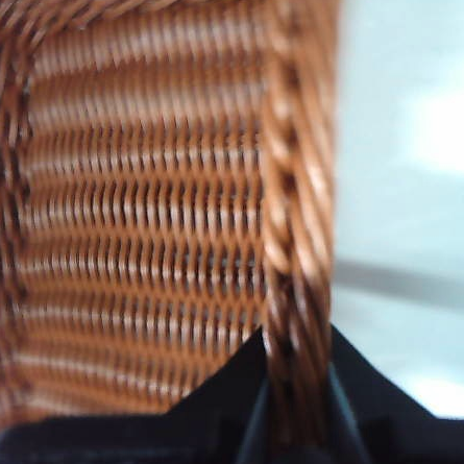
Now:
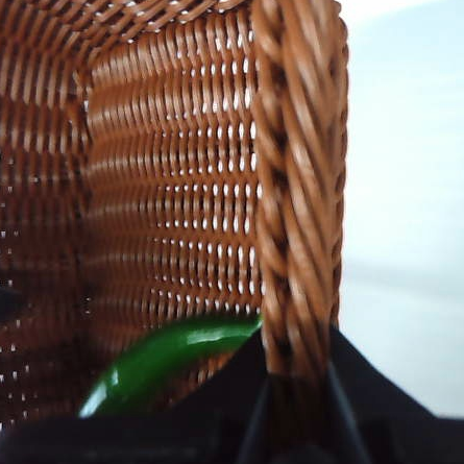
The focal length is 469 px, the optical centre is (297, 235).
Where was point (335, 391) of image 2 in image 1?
on the gripper
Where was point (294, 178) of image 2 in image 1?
moved
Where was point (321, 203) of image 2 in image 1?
moved
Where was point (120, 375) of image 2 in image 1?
out of view
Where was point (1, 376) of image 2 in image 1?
out of view
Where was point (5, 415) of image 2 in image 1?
out of view
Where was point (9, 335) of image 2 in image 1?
out of view
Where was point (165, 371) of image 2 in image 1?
out of view
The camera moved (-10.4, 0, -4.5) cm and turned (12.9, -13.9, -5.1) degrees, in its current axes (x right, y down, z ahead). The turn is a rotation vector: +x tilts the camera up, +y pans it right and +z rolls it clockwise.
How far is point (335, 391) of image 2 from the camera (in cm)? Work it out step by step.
In image 1: it moves with the camera, so can't triangulate
Depth by eye ≈ 9.2 cm
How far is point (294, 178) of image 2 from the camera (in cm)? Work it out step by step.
In image 1: it moved, so can't triangulate
Depth by eye ≈ 9.7 cm
